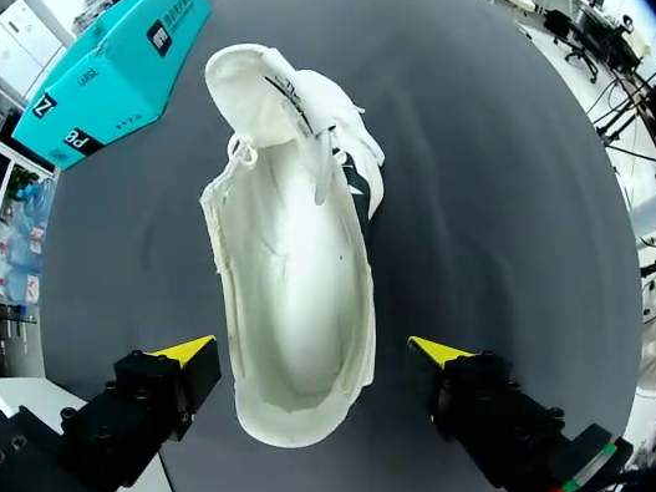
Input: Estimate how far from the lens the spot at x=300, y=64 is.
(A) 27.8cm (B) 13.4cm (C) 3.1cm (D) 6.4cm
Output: A
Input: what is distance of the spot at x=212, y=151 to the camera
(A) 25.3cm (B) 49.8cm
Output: A
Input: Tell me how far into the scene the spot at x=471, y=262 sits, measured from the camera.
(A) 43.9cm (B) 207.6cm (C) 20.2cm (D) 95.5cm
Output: C
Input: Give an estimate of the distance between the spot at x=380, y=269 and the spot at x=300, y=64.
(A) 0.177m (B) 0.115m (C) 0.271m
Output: C
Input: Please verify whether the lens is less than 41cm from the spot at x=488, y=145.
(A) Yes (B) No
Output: A
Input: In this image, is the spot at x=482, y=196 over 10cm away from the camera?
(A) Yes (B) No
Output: A
